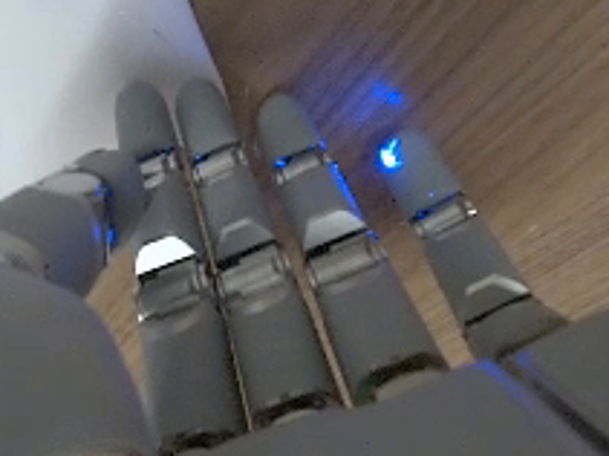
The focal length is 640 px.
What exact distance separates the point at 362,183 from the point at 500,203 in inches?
1.53

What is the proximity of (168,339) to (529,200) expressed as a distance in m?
0.126

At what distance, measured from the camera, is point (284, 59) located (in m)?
0.171

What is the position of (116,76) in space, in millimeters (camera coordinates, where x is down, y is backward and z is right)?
(-38, -172, -52)

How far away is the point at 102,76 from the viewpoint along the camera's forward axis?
17.2 centimetres

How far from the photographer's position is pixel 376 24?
0.166 metres

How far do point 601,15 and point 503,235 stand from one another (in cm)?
6.1

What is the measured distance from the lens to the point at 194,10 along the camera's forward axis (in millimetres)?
162

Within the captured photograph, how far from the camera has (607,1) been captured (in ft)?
0.537

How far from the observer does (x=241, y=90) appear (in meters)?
0.176

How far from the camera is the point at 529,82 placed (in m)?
0.175

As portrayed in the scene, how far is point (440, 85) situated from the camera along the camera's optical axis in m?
0.175

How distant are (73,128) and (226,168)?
0.071m

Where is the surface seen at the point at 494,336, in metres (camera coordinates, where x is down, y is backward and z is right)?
(0.016, -0.110, 0.029)

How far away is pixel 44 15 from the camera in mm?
161

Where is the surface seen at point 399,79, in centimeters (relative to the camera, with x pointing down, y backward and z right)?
(-3.5, -17.4, 2.2)
